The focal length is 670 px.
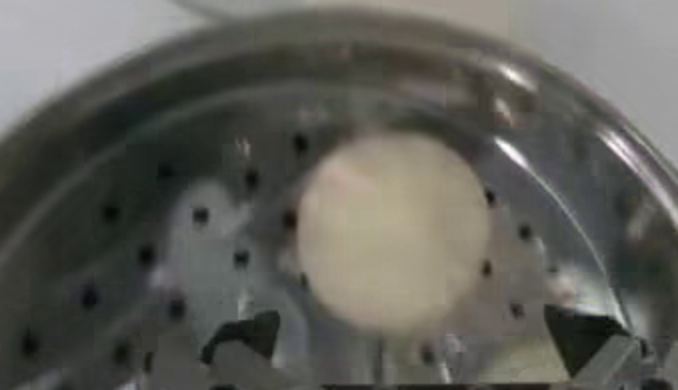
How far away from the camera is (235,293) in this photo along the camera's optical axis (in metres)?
0.264

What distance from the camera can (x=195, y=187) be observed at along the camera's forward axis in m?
0.266

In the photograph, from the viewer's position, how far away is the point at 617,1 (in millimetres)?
456

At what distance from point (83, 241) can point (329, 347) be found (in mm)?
102

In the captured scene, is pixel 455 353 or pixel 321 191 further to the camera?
pixel 455 353

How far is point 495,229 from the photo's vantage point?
0.291 metres

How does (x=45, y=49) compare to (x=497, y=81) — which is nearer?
(x=497, y=81)

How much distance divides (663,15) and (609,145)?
0.294m

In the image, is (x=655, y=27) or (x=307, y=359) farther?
(x=655, y=27)

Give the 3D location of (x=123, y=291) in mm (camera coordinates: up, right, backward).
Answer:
(-36, -80, -257)

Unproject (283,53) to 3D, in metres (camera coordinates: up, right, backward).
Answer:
(0.047, -0.018, -0.218)

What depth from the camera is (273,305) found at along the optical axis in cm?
26.7

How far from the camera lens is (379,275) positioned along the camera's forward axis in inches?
9.48

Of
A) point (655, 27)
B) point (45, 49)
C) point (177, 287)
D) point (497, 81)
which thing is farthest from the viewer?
point (655, 27)

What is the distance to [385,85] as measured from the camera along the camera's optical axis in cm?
26.6

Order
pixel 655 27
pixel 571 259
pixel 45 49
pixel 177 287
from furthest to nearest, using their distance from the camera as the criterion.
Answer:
pixel 655 27, pixel 45 49, pixel 571 259, pixel 177 287

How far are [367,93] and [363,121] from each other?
0.012 m

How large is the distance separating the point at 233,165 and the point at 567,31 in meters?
0.286

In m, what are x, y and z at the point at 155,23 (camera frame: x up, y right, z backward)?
(0.108, -0.114, -0.421)

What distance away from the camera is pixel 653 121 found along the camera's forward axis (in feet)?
1.479

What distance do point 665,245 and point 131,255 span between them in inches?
7.78

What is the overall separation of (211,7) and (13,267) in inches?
8.87

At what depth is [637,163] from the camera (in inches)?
8.93
